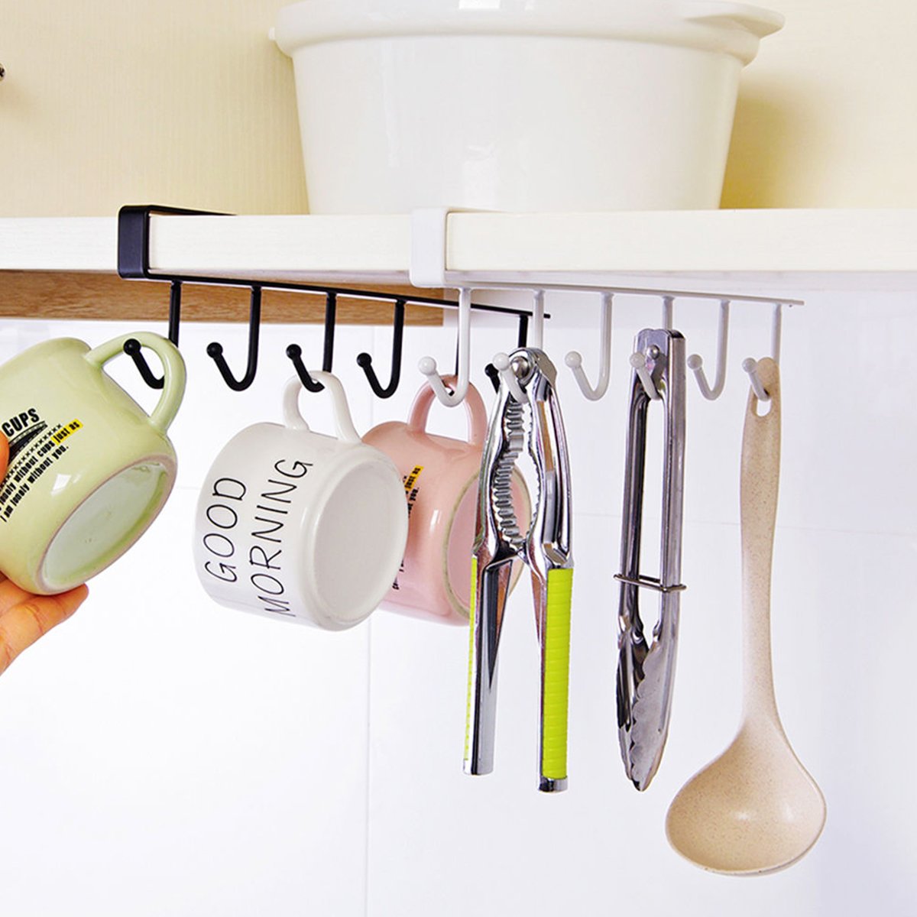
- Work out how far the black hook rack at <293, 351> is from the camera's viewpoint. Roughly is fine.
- 91 centimetres
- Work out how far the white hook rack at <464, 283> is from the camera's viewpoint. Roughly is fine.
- 82 centimetres
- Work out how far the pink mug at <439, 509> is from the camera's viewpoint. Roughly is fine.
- 97 centimetres
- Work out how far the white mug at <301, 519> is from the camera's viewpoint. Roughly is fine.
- 90 centimetres
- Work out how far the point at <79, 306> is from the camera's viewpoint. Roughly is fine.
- 103 centimetres
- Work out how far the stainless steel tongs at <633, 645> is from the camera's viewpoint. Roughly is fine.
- 94 centimetres
